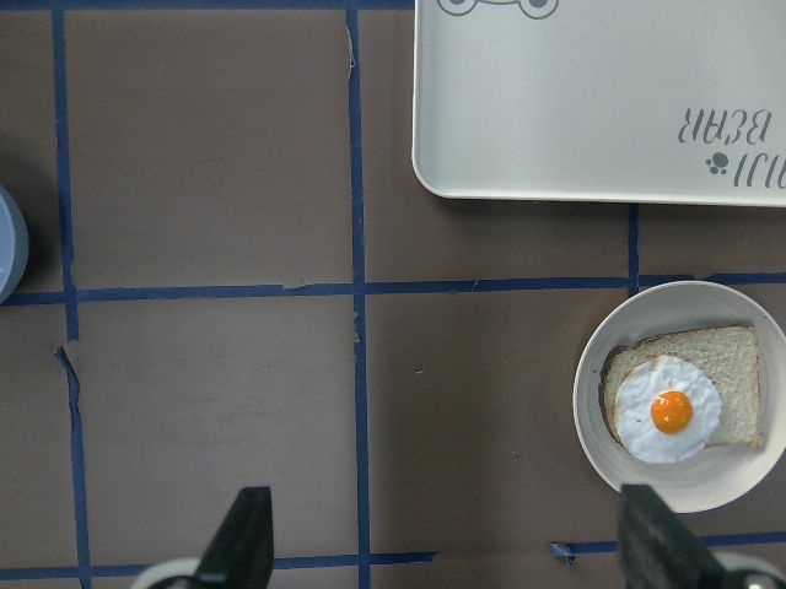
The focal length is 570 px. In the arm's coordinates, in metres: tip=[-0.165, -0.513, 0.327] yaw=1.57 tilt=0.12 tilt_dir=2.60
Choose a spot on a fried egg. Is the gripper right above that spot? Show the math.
Fried egg: pixel (667, 405)
Spot straight below the gripper: (390, 361)
Gap right in the image ~ 0.227 m
Gap up in the image ~ -0.038 m
Image right, in the arm's axes = (cos(yaw), sin(yaw)) = (cos(1.57), sin(1.57)) = (0.001, 1.000)
Image up, in the arm's axes = (-sin(yaw), cos(yaw)) = (-1.000, 0.001)
Move = gap right * image right + gap up * image up = 0.227 * (0.001, 1.000) + (-0.038) * (-1.000, 0.001) = (0.038, 0.227) m
Goal = tip + move = (-0.165, -0.513) + (0.038, 0.227) = (-0.127, -0.286) m
Distance to move = sqrt(0.038**2 + 0.227**2) = 0.230 m
Lined up (within 0.02 m)? 0.230 >= 0.02, so no
